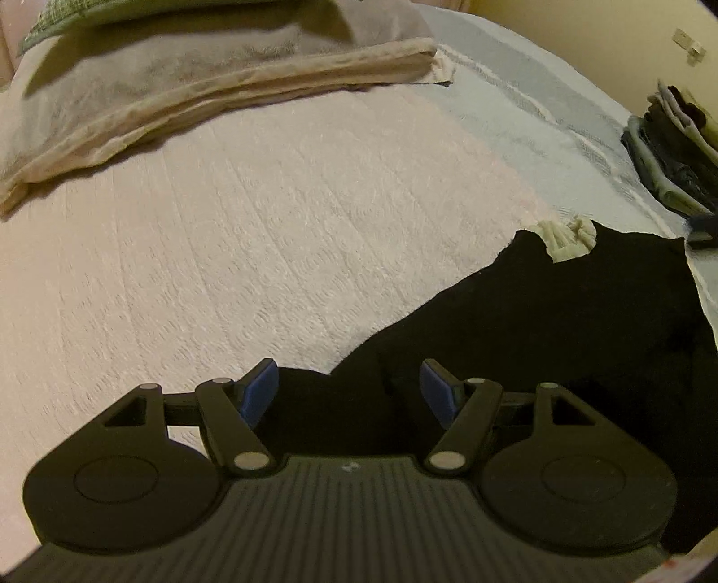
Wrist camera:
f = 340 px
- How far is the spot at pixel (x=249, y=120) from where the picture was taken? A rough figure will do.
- roughly 35 cm
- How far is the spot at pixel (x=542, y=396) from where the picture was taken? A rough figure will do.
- roughly 9 cm
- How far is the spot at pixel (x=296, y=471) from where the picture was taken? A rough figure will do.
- roughly 6 cm
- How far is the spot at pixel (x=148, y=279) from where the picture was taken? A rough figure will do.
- roughly 23 cm
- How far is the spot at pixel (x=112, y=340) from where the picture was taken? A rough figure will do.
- roughly 20 cm
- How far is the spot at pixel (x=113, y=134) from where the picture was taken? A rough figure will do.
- roughly 27 cm
